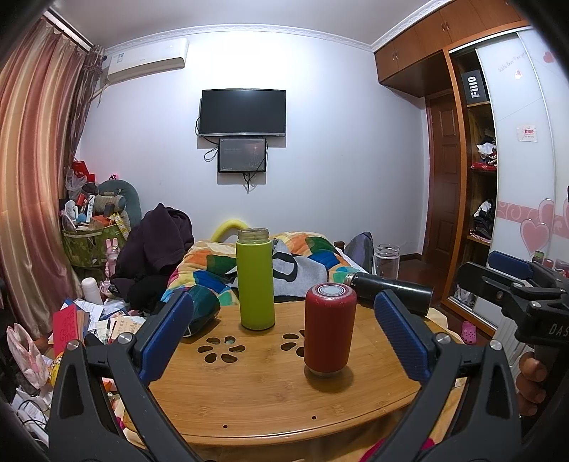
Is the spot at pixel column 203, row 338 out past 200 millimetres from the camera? yes
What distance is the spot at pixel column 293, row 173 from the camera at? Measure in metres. 1.911 metres
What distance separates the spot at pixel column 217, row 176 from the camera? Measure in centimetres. 178.3 centimetres
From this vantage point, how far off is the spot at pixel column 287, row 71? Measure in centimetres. 168.2 centimetres
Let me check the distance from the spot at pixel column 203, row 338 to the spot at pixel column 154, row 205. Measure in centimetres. 175.5 centimetres
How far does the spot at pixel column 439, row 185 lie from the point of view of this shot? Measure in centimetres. 202.1 centimetres
